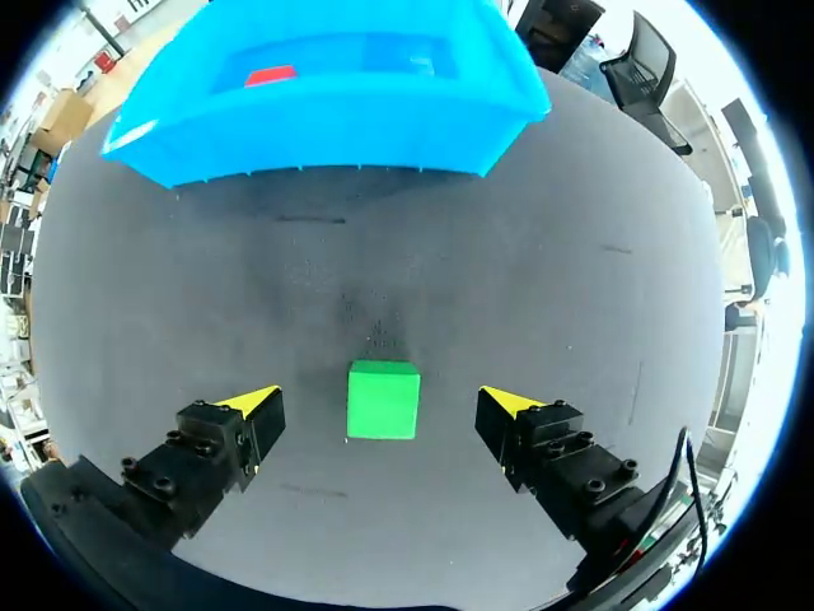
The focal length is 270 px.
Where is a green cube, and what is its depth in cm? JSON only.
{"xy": [382, 399], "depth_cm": 10.2}
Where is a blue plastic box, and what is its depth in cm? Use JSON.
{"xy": [317, 126], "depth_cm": 9.8}
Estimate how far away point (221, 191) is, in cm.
13.1
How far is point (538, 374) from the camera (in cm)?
13.4
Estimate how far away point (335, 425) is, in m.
0.128
